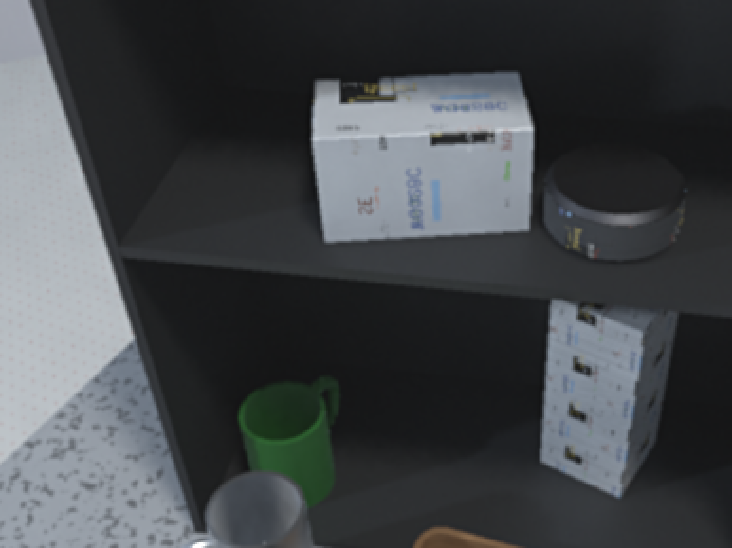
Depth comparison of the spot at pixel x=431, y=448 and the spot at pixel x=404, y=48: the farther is the spot at pixel x=431, y=448.
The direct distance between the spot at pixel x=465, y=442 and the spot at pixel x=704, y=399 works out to 21.8 cm.
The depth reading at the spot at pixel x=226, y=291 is 82.1 cm.
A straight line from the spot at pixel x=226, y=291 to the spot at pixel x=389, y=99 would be 27.2 cm long.
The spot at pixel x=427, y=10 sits 70.2 cm from the camera.
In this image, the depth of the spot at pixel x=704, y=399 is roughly 86.9 cm.
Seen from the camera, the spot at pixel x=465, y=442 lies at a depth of 86.0 cm.
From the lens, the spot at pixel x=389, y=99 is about 60.9 cm away.
